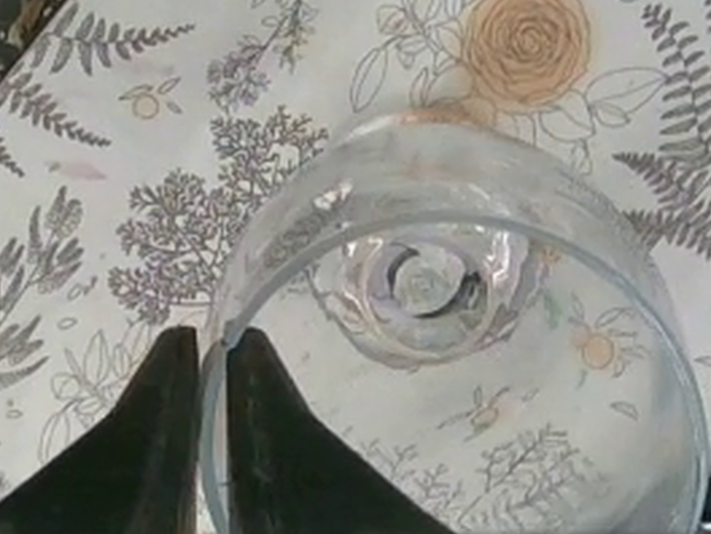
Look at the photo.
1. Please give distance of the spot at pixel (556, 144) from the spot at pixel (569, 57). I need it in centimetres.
2.6
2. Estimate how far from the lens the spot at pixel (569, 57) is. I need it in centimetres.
32.8
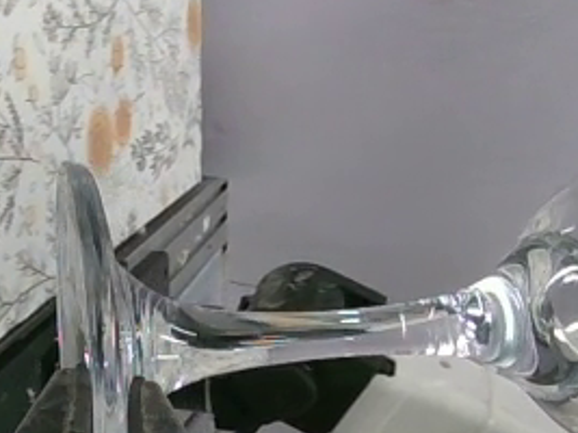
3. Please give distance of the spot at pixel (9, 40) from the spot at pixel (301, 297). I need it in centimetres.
20.8
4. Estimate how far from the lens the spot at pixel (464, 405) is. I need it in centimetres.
45.9
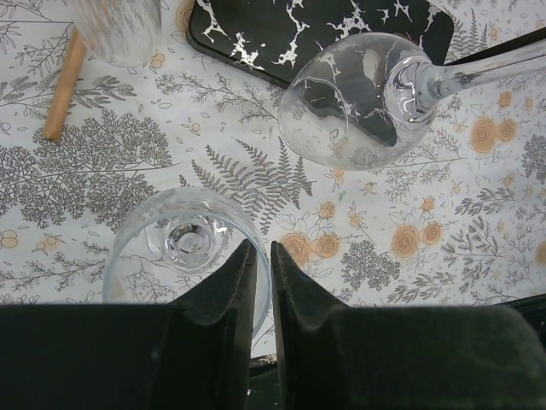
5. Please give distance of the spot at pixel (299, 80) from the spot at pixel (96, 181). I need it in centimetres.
19.6
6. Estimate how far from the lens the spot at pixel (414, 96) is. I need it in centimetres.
15.4
